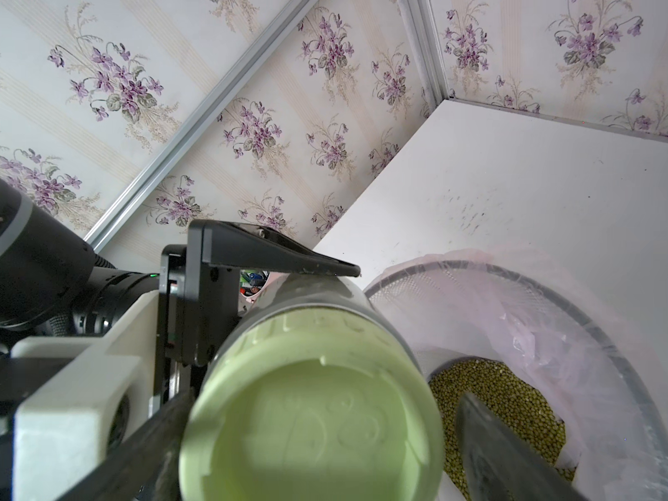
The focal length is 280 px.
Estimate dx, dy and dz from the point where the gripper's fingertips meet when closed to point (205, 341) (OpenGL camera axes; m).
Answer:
(-0.064, 0.006, -0.049)

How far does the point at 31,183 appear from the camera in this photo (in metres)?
0.440

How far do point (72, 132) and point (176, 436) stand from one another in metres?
0.571

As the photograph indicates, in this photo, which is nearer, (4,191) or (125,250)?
(4,191)

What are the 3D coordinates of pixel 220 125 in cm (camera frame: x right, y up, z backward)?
(-22.6, 23.3, -54.8)

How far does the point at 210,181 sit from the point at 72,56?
26.4 centimetres

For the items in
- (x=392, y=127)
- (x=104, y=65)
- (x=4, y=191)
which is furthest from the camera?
(x=392, y=127)

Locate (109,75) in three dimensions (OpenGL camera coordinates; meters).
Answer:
(-0.360, 0.261, -0.430)

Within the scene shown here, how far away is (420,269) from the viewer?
27.7 centimetres

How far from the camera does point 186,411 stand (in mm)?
88

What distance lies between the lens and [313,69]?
0.595 m

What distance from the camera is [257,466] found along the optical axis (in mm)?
85

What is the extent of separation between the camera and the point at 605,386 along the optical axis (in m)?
0.192

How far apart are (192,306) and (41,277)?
77mm

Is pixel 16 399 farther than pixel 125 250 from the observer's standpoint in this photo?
No

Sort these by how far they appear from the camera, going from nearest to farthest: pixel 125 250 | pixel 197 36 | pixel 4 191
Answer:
pixel 4 191 < pixel 197 36 < pixel 125 250

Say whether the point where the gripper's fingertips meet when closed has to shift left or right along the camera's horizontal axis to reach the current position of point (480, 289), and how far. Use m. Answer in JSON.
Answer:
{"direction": "right", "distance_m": 0.131}

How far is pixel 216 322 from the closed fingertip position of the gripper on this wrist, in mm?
83

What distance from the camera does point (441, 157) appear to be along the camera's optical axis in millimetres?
677

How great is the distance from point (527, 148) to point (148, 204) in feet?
2.509

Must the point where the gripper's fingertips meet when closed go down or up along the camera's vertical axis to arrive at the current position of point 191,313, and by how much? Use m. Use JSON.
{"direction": "up", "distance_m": 0.020}

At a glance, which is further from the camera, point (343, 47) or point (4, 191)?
point (343, 47)

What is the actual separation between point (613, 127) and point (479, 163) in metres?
0.217

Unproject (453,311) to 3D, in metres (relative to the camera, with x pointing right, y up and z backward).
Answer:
(0.124, -0.059, -0.299)

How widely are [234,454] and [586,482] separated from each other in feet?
0.951

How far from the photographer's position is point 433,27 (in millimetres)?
658

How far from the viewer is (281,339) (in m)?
0.076
